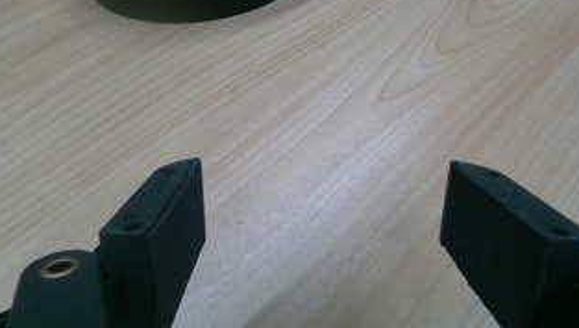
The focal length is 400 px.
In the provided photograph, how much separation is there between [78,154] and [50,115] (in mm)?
31

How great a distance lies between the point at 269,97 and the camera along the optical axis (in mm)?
182

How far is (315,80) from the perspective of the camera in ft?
0.619

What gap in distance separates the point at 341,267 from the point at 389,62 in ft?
0.357

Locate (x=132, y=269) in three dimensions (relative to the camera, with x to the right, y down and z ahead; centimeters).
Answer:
(-2.7, 1.8, 6.8)

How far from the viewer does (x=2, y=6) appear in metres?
0.236

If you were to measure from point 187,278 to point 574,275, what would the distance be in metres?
0.073

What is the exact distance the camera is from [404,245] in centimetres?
13.6

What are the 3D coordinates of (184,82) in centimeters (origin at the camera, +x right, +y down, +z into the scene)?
(-5.0, -3.9, 19.0)

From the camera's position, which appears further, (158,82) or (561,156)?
(158,82)

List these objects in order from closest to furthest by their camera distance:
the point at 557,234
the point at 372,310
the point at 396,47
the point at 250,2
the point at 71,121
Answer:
1. the point at 557,234
2. the point at 372,310
3. the point at 71,121
4. the point at 396,47
5. the point at 250,2

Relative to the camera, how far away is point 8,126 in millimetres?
175

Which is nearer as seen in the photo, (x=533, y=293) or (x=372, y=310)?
(x=533, y=293)

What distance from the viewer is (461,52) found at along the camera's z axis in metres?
0.197

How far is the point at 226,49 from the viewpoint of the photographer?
0.205 metres

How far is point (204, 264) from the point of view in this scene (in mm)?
134

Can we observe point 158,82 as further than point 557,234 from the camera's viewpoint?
Yes

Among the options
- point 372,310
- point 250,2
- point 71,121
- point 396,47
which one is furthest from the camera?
point 250,2

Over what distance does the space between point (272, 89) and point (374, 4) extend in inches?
3.46

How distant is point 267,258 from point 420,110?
0.093 m

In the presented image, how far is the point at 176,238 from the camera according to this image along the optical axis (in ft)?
0.263

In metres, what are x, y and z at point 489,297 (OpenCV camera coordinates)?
(0.041, 0.027, 0.081)
